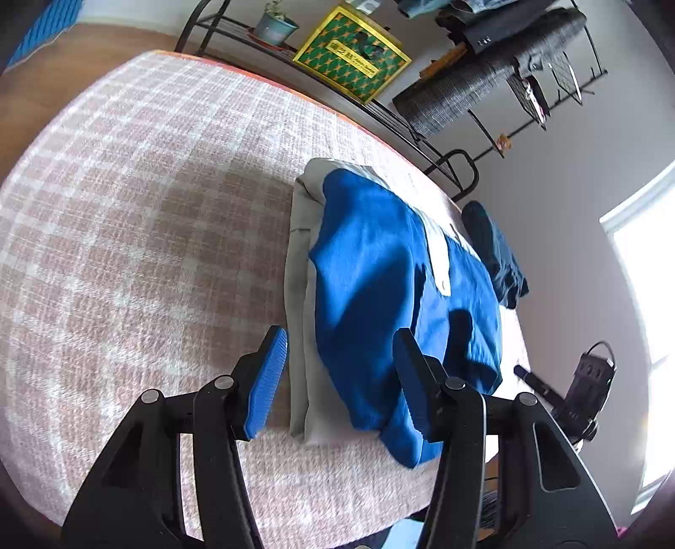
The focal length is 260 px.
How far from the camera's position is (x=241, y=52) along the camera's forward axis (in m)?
0.842

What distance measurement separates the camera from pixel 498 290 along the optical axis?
604mm

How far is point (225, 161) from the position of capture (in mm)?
236

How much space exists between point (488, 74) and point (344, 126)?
26.50 inches

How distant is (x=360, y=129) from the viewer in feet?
1.691

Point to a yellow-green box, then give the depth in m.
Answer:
(352,55), 0.694 m

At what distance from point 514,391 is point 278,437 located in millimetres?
571

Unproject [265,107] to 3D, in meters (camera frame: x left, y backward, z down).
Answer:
(0.109, -0.331, -0.241)

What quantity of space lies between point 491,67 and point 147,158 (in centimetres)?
102.6

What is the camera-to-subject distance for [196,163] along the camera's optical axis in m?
0.212

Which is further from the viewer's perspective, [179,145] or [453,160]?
[453,160]

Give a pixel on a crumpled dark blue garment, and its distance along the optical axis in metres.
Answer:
(493,249), 0.587 metres

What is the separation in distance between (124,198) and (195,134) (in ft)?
0.374

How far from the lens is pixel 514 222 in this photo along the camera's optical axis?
1.306 meters

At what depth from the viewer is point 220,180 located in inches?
8.80

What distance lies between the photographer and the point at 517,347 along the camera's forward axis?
0.593 m

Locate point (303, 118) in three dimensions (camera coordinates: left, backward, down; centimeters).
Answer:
(5.7, -38.9, -25.0)

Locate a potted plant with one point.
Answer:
[274, 25]

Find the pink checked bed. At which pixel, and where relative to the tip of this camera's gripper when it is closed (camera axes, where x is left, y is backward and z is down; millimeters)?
[147,210], offset (151, -33, -79)

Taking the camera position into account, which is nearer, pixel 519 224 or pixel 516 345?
pixel 516 345
